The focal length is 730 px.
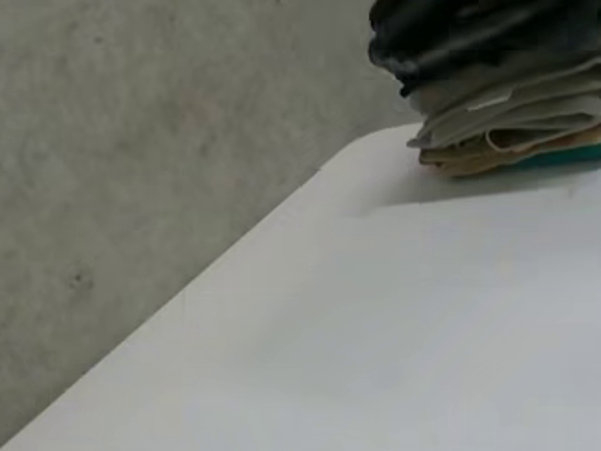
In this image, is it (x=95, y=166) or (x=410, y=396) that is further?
(x=95, y=166)

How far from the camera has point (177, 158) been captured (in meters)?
0.78

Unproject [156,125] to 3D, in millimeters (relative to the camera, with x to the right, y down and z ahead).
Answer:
(-152, -107, 762)

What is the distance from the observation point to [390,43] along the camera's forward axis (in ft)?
1.92

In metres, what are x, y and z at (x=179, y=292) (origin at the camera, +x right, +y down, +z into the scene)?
(-0.126, 0.068, 0.770)

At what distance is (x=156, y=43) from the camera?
30.20 inches

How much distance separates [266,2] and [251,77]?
0.339 ft

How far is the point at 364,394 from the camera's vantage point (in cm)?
45.2

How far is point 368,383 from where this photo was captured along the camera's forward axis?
0.46 metres

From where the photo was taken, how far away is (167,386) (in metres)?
0.59

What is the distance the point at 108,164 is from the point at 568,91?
0.43m

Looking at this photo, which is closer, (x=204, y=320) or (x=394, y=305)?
(x=394, y=305)

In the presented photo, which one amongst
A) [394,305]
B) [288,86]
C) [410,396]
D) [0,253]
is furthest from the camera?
[288,86]

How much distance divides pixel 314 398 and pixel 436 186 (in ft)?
0.92

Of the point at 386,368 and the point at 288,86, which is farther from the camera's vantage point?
the point at 288,86

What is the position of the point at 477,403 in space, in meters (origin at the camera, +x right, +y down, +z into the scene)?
(0.095, 0.094, 0.400)

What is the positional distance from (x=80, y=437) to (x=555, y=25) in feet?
1.55

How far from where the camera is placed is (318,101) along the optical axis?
3.071 feet

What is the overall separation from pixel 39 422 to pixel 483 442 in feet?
1.38

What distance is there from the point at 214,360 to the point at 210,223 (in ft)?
0.80

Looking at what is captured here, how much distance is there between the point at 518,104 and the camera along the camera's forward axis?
56.5 centimetres

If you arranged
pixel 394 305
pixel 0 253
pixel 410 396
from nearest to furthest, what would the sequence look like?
1. pixel 410 396
2. pixel 394 305
3. pixel 0 253

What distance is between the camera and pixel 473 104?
1.935 feet
